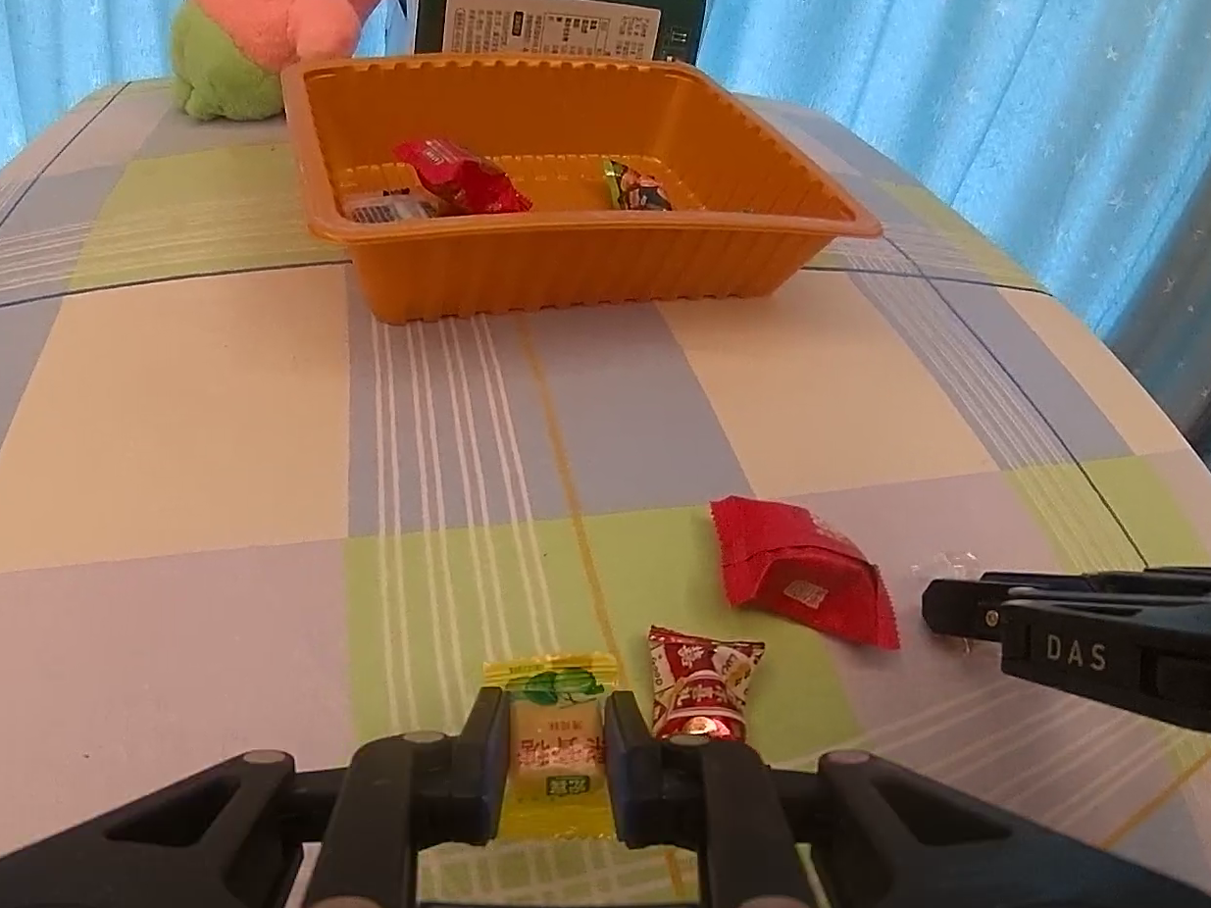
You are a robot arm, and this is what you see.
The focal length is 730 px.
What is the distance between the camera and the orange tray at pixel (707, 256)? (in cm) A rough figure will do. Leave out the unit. 31
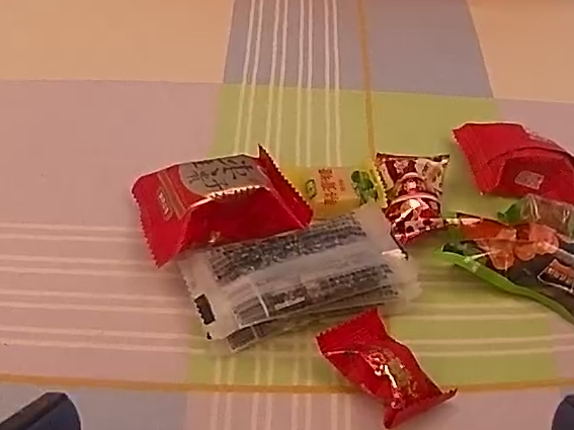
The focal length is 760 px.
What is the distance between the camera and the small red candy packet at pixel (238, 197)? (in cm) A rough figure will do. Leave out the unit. 30
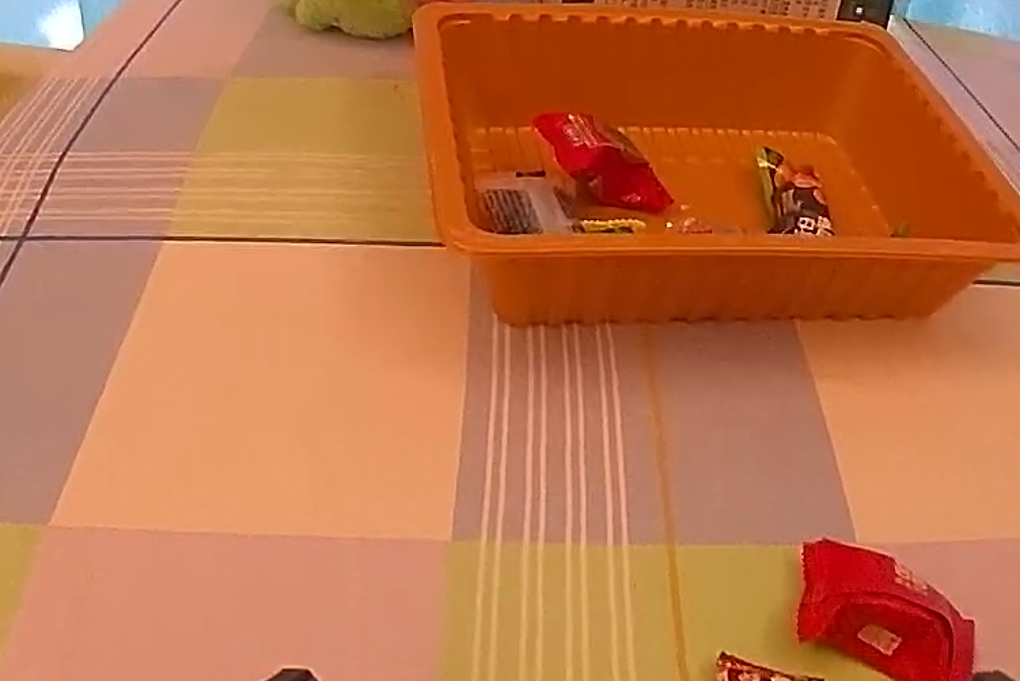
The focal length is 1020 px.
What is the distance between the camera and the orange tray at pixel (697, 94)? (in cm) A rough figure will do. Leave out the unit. 54
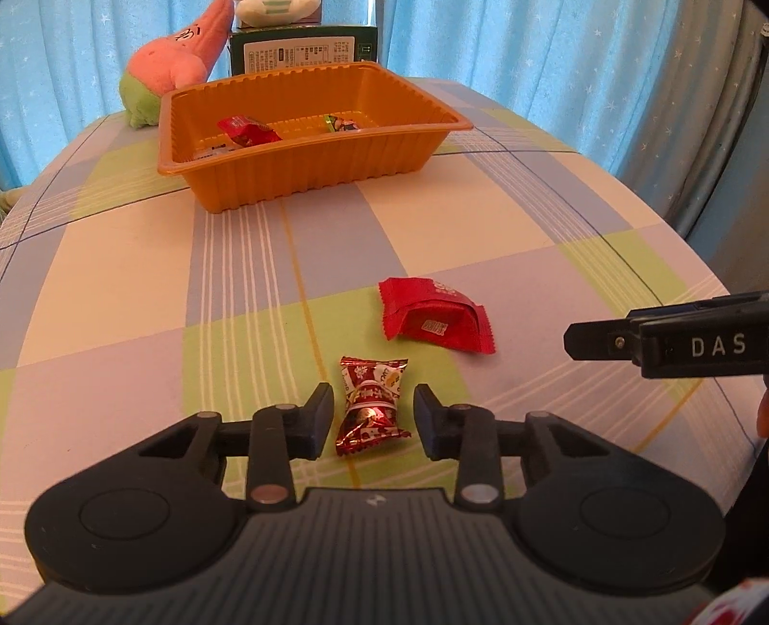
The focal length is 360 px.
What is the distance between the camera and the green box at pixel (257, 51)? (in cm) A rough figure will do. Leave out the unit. 35
